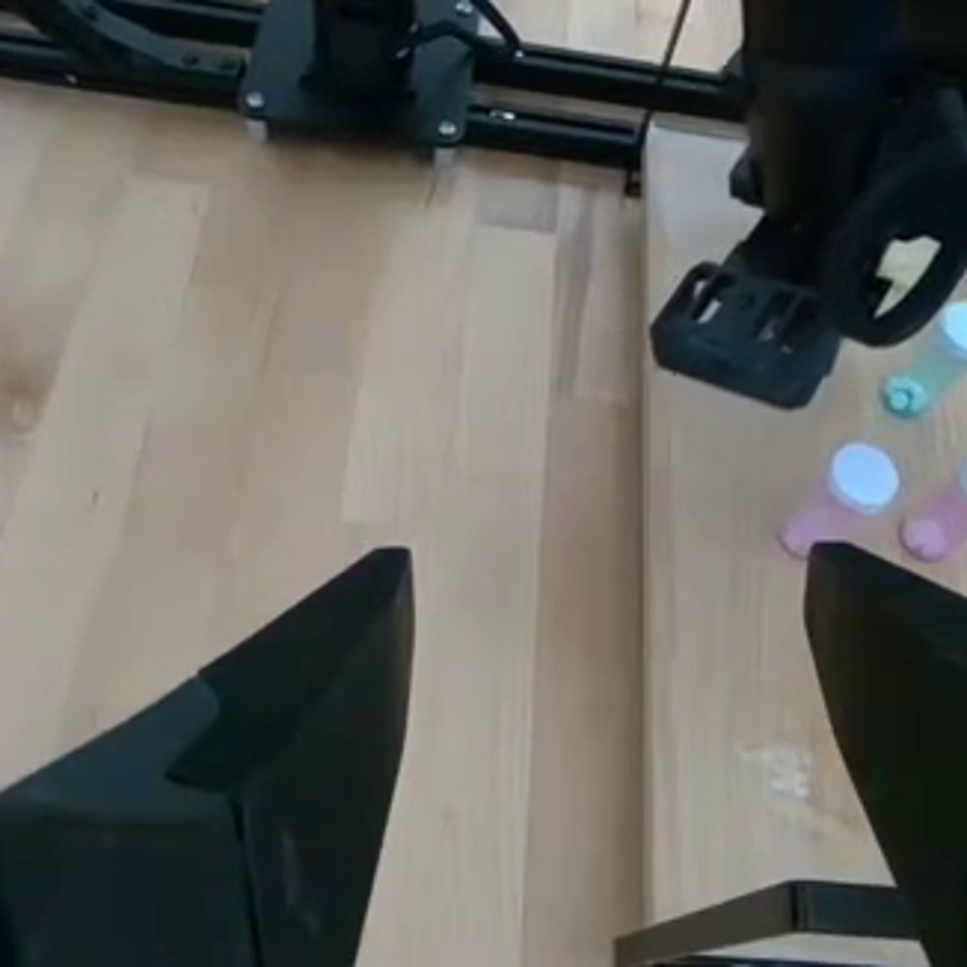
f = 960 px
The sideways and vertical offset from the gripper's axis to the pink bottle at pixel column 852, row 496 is 10.9 centimetres to the right and 9.6 centimetres down.
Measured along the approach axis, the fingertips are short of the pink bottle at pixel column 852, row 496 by 23.2 centimetres.
